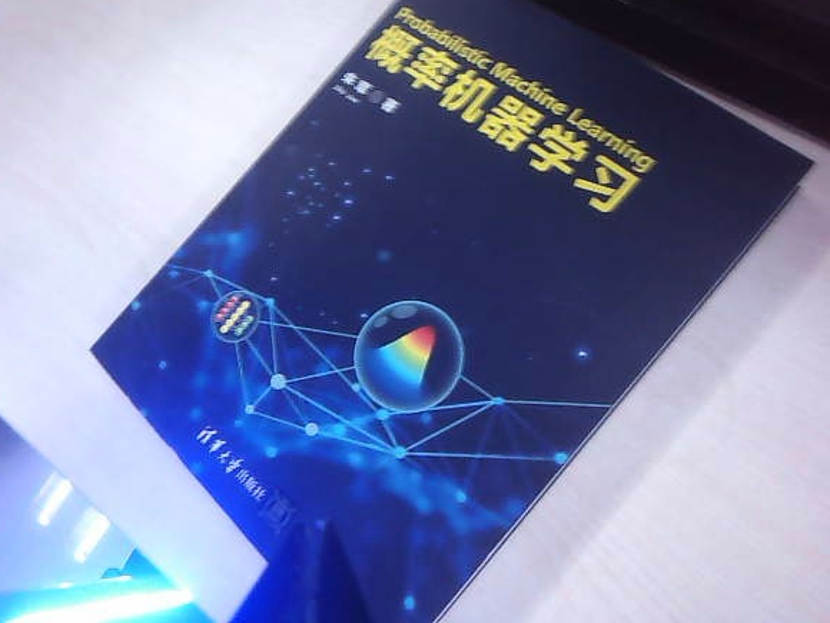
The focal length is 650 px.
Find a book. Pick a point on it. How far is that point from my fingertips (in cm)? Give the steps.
Where the fingertips would meet: pixel (319, 530), depth ≈ 9.6 cm
Book: pixel (402, 322), depth ≈ 28.1 cm
Forward = object depth - fingertip depth = 28.1 - 9.6 = 18.5 cm
Right of the fingertips ≈ 1.9 cm
Down from the fingertips ≈ -1.7 cm
Distance = √(forward² + right² + down²) = √(18.5² + 1.9² + (-1.7)²) = 18.7 cm
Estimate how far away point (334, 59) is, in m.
0.344
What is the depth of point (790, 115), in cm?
27.2
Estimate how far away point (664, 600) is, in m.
0.247
